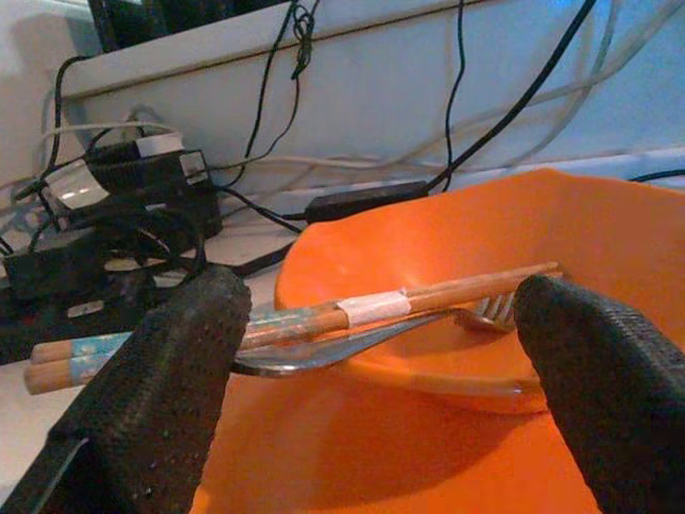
Estimate the distance from the camera to pixel (166, 440). In centimeters, please. Tell me briefly. Somewhere near 6.3 cm.
Is the distance from the camera to pixel (530, 243) smaller than the distance from the camera to pixel (149, 372)? Write 1 for yes and 0 for no. 0
Tell me the distance from the camera to pixel (32, 329). In centimeters, please. Tell me briefly. Somewhere near 31.2 cm.
Give the depth of pixel (447, 114) relative to the camera. In centimeters, please. Tell me briefly. Approximately 43.9 cm.
